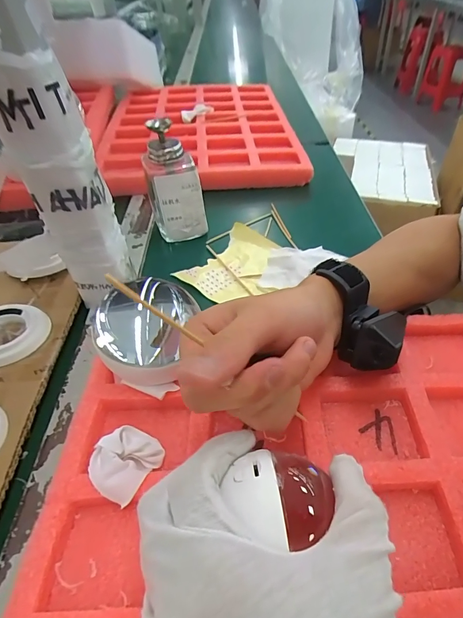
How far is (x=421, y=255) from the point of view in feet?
0.989

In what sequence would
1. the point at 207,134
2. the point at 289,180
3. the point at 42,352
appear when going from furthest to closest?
the point at 207,134, the point at 289,180, the point at 42,352

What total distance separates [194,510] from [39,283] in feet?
1.130

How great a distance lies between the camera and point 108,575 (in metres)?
0.180

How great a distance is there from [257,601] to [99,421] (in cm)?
17.9

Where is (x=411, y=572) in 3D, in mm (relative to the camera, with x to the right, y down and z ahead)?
(101, 147, 158)

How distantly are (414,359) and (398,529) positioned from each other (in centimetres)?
14.1

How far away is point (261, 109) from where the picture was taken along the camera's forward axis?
0.793m

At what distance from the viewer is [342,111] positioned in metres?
1.728

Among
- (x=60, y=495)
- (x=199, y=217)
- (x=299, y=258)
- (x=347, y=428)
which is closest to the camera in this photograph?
(x=60, y=495)

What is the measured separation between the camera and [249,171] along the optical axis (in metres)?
0.557

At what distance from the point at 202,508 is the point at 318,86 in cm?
188.0

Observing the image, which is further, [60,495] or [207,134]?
[207,134]

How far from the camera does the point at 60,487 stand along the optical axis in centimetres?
21.0

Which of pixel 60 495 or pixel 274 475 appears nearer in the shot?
pixel 274 475

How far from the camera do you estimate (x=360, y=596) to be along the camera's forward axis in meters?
0.101

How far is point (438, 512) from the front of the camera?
0.179m

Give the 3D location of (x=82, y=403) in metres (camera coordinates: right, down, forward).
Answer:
(-0.102, 0.071, 0.256)

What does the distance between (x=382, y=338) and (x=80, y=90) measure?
0.851 m

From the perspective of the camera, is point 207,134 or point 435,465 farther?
point 207,134

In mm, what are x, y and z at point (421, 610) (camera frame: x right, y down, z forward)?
(94, 150, 137)

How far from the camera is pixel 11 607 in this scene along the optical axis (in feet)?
0.542

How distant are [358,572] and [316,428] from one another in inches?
4.42
